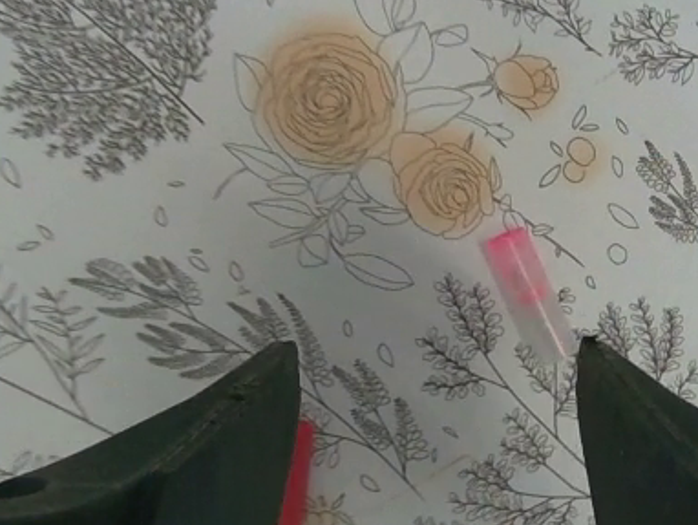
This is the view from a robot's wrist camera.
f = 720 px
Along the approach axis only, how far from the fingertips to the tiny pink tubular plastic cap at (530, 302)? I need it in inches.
1.8 in.
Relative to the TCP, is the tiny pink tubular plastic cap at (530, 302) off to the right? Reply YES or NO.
YES.
